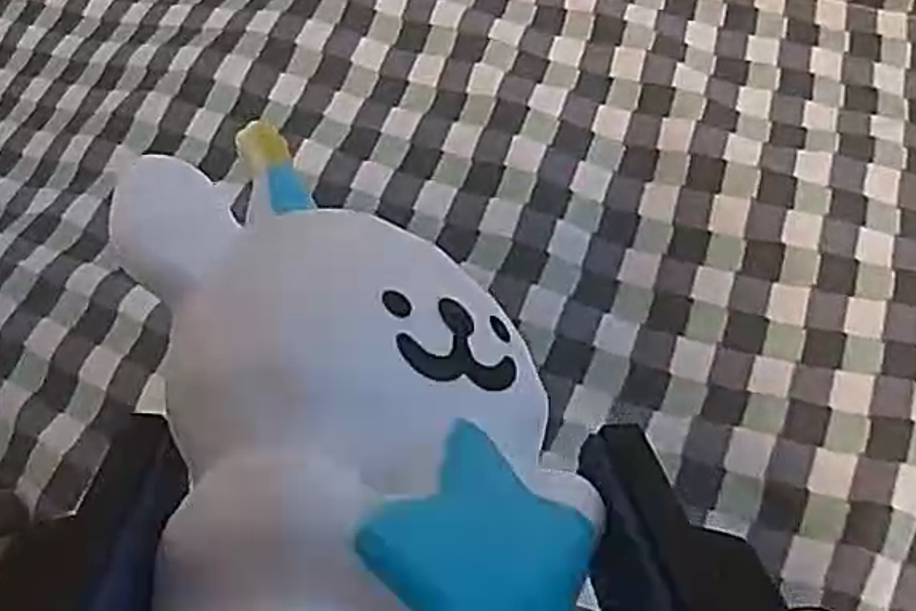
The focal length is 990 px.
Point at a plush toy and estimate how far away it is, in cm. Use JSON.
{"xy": [371, 560], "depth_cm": 8.1}
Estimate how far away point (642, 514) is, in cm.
9.6
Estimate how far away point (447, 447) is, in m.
0.093
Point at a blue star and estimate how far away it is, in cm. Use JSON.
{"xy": [485, 560], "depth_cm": 8.6}
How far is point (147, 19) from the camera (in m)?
0.324
